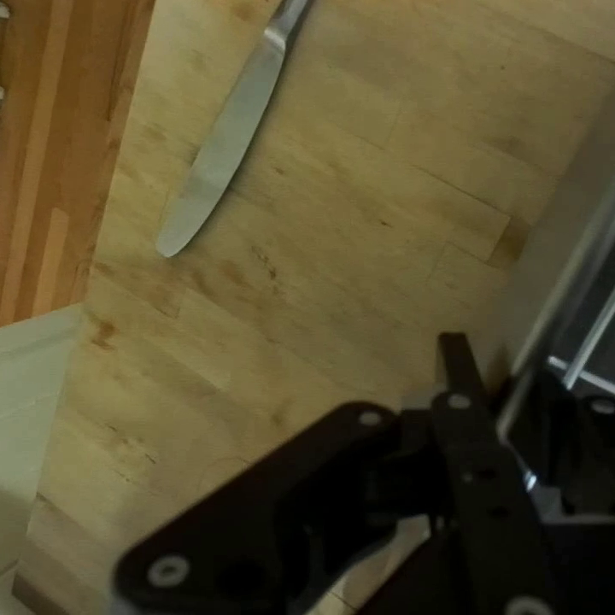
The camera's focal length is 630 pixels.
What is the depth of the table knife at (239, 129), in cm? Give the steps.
Physical size ≈ 2.2 cm
Opposite edges: (217, 117), (254, 137)
Size in the image = √((254 − 217)² + (137 − 117)²) = 42 px
Distance = focal length × physical size ÷ size in the image = 630 × 2.2 ÷ 42 = 33.0 cm
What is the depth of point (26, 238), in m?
1.630
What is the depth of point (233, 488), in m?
0.100
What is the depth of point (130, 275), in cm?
35.8
